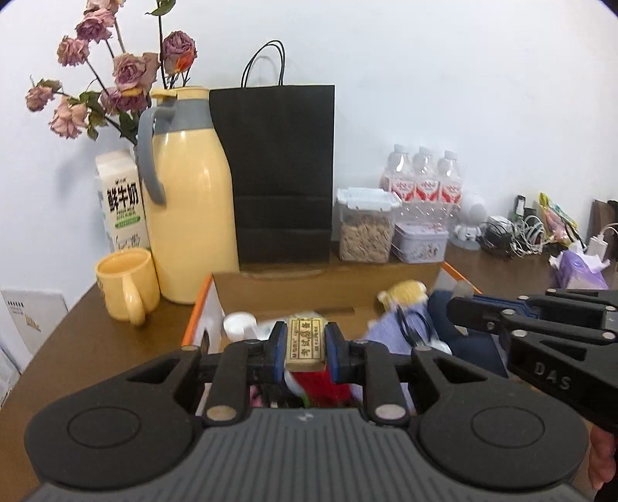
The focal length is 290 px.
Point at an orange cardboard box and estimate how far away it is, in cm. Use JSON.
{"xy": [198, 309], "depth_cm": 27.8}
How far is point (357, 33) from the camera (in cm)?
47.4
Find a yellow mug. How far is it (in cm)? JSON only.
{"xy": [126, 284], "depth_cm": 32.2}
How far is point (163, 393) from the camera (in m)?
0.062
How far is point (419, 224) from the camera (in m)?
0.582
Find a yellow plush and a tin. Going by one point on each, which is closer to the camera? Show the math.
Yellow plush: at (406, 290), depth ~ 35.3 cm
Tin: at (421, 243), depth ~ 53.9 cm
Depths: 35.3 < 53.9
Closer to the camera: yellow plush
